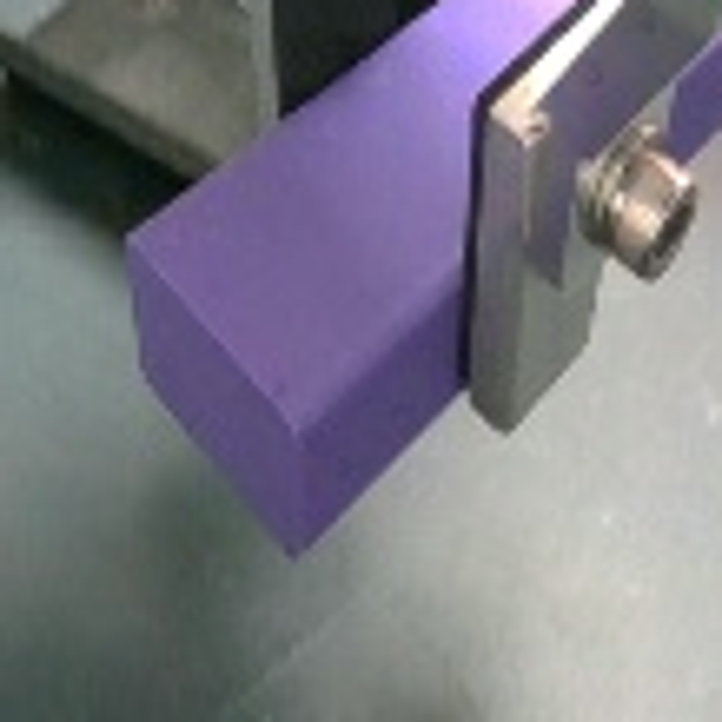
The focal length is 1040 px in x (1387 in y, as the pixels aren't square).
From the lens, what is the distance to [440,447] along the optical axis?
27.1cm

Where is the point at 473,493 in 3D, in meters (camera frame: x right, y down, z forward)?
(0.029, 0.026, 0.263)

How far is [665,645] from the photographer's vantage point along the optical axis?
9.49 inches

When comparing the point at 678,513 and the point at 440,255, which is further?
the point at 678,513

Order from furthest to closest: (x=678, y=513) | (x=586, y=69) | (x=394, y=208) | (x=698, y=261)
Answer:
1. (x=698, y=261)
2. (x=678, y=513)
3. (x=394, y=208)
4. (x=586, y=69)

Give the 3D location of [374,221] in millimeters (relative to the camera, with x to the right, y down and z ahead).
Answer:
(2, -14, 139)

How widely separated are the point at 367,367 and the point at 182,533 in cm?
13.6

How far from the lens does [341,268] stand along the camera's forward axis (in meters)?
0.14

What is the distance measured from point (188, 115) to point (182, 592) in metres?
0.13

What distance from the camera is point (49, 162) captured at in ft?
1.07

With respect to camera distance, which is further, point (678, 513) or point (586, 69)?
point (678, 513)

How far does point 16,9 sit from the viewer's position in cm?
36.8

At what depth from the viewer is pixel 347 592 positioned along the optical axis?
246 mm

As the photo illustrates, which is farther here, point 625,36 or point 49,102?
point 49,102

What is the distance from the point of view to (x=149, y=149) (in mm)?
280

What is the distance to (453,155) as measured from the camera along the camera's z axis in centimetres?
14.5

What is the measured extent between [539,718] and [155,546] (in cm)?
9.6

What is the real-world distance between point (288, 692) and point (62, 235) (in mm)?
134

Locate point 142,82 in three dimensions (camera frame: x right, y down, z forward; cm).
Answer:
(-7.0, -6.6, 33.6)

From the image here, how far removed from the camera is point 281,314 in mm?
130

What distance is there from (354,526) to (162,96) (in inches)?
5.35

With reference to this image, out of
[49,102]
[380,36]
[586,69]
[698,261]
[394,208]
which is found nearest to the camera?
[586,69]

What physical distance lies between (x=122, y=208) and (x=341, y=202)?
18.8 centimetres
